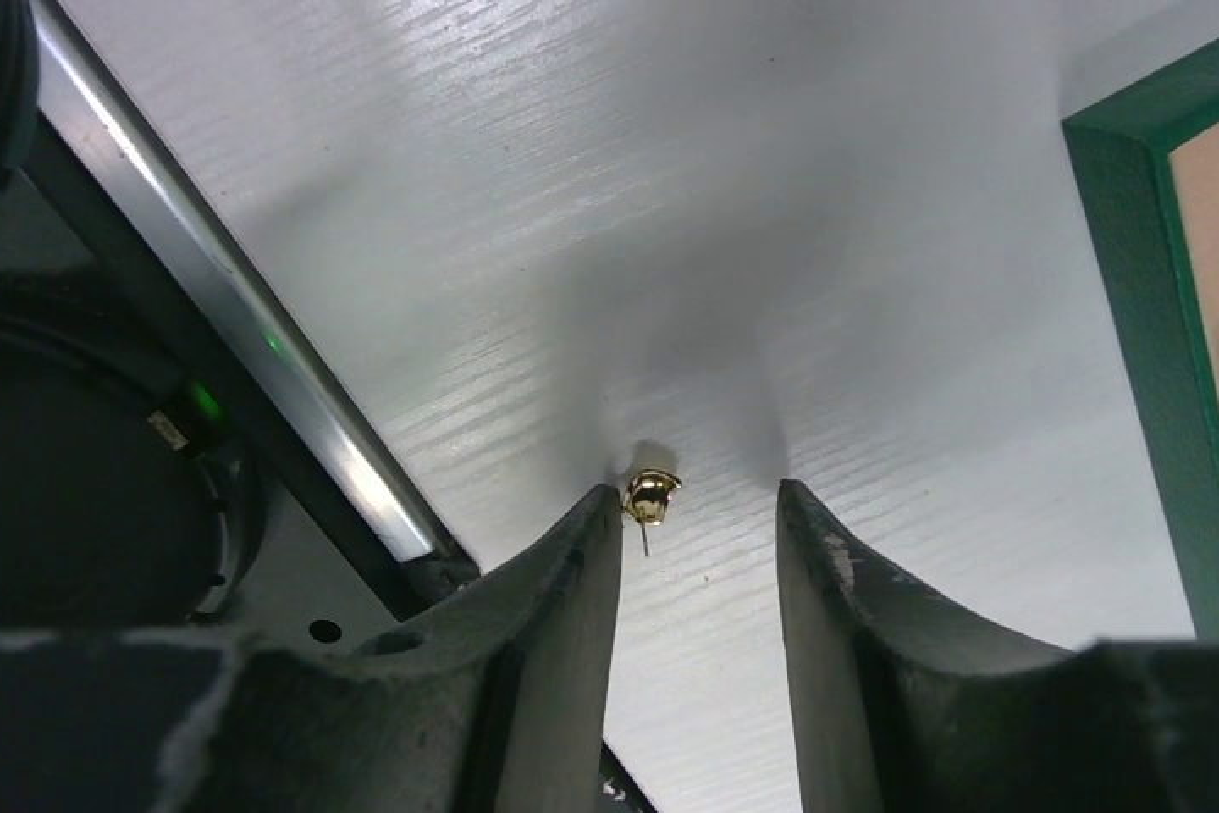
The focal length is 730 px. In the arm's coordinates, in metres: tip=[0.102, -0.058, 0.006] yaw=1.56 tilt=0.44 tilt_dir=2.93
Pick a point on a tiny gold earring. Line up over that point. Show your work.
Tiny gold earring: pixel (654, 483)
Spot straight below the gripper: (693, 493)
Error right in the image ≈ -0.008 m
Error up in the image ≈ 0.004 m
Image right, in the arm's axes = (cos(yaw), sin(yaw)) = (cos(1.56), sin(1.56)) = (0.011, 1.000)
Image up, in the arm's axes = (-sin(yaw), cos(yaw)) = (-1.000, 0.011)
Move = error right · image right + error up · image up = -0.008 · (0.011, 1.000) + 0.004 · (-1.000, 0.011) = (-0.004, -0.008) m
New position = tip + move = (0.102, -0.058) + (-0.004, -0.008) = (0.098, -0.066) m
Distance to move = √((-0.004)² + (-0.008)²) = 0.009 m
Lined up before moving (within 0.02 m)? 0.009 < 0.02, so yes
